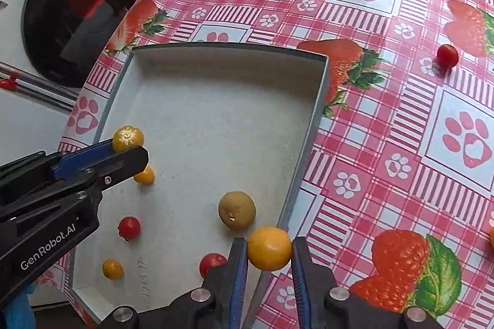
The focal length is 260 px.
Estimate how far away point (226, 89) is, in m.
0.217
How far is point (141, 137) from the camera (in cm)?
16.6
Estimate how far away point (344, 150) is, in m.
0.183
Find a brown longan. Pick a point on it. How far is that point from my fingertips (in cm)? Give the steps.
Where the fingertips would meet: at (270, 252), depth ≈ 12.9 cm
Brown longan: at (236, 210), depth ≈ 17.2 cm
Forward = object depth - fingertip depth = 17.2 - 12.9 = 4.3 cm
Right of the fingertips ≈ -2.2 cm
Down from the fingertips ≈ -1.7 cm
Straight-line distance = √(forward² + right² + down²) = √(4.3² + (-2.2)² + (-1.7)²) = 5.1 cm
